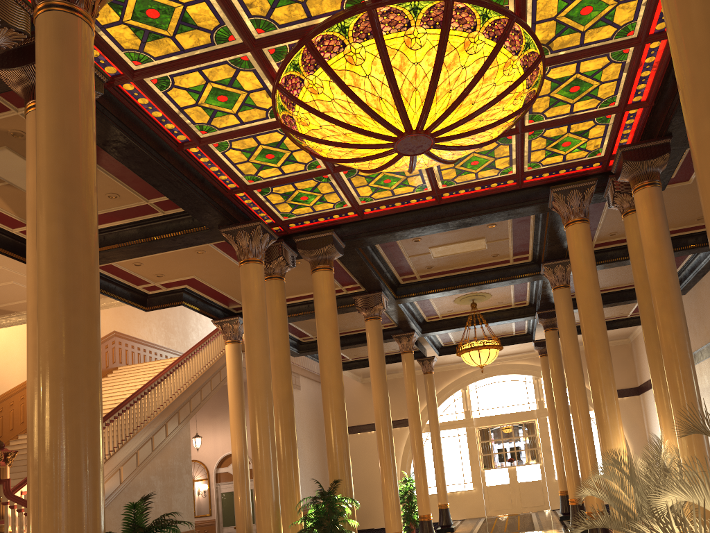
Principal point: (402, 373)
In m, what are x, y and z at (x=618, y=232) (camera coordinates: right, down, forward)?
(4.22, -2.77, 11.86)

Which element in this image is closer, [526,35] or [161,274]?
[526,35]

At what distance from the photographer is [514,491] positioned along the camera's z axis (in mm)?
24050

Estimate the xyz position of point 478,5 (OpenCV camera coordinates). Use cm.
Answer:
(63, -329, 538)

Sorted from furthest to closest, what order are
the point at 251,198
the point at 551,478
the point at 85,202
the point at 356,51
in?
the point at 551,478 → the point at 251,198 → the point at 356,51 → the point at 85,202

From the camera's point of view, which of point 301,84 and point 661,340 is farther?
point 661,340

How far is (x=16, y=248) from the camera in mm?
9037

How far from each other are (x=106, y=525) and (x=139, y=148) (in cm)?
781

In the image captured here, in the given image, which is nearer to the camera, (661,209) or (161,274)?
(661,209)

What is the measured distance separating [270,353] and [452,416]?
16.2 meters

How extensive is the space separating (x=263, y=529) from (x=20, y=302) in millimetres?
7740

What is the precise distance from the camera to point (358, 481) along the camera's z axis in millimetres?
25472

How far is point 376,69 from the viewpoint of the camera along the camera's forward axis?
568 centimetres

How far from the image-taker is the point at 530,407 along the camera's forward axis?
2442cm

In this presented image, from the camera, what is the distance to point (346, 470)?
8967mm

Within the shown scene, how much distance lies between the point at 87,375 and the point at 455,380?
21.6m

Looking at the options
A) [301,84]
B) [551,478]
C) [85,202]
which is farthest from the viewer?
[551,478]

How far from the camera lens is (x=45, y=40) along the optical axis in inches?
156

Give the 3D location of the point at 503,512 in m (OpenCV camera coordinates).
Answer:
(4.11, 5.51, 24.00)

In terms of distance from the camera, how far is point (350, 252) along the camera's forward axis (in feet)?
34.1

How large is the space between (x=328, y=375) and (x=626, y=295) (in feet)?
33.5

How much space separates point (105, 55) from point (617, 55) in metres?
5.13

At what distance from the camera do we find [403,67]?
18.6ft
